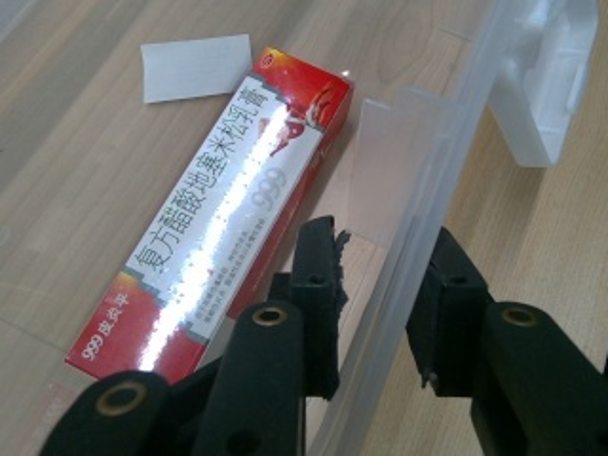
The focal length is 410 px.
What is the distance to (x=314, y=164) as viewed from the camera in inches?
6.59

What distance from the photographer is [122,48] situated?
0.207 m

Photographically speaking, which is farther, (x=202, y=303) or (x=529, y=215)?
(x=529, y=215)

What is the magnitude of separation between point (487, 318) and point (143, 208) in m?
0.151

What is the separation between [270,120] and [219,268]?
61 millimetres

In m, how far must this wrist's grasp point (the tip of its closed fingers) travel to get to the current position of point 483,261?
0.082

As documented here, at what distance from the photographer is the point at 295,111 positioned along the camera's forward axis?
164 mm

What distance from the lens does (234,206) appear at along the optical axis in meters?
0.153

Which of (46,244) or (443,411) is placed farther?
(46,244)

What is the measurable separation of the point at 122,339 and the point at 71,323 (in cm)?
4.3

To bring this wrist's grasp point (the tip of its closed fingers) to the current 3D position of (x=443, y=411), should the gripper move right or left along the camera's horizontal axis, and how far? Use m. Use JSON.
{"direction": "right", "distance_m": 0.036}

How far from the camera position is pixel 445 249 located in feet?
0.282

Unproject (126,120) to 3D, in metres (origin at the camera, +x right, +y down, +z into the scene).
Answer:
(-0.082, -0.050, 0.194)

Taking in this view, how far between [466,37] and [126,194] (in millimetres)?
182

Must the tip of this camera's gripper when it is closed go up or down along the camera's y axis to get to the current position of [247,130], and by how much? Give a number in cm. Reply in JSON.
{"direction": "up", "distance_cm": 4.5}

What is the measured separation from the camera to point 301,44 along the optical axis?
0.675 ft

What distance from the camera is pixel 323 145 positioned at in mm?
170

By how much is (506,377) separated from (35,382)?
0.173 metres

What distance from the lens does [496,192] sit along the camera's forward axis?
178 mm

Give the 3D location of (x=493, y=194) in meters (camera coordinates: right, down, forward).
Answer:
(0.084, -0.015, 0.177)

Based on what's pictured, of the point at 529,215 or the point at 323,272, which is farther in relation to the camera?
the point at 529,215

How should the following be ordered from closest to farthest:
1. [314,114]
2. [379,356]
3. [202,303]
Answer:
1. [379,356]
2. [202,303]
3. [314,114]

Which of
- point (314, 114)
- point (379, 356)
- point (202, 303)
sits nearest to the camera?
point (379, 356)

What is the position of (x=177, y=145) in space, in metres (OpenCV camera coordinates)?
(-0.057, -0.038, 0.189)

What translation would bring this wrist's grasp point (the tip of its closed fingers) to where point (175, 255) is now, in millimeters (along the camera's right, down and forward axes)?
(-62, 3, 36)

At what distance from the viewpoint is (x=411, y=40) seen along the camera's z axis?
0.206 m

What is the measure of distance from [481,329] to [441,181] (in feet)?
0.095
